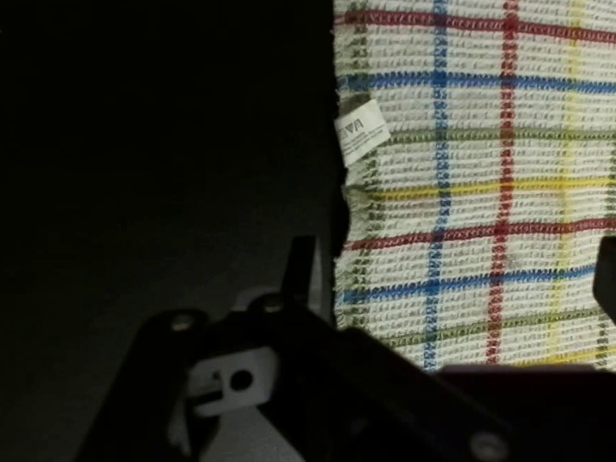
Figure out whether the small white tag or the cloth is nearer the camera.
the small white tag

